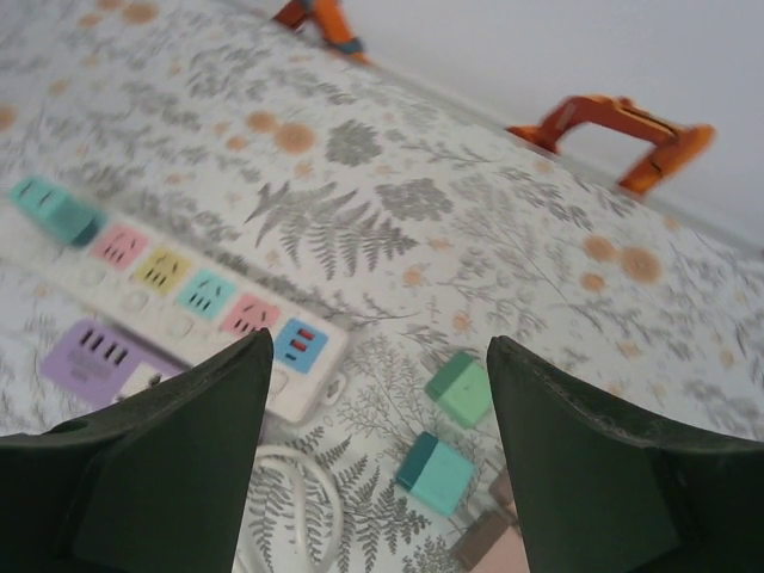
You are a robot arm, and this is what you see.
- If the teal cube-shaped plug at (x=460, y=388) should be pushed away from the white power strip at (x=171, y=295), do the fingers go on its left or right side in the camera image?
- left
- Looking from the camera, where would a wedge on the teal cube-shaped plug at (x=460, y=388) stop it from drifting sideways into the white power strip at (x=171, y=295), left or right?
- left
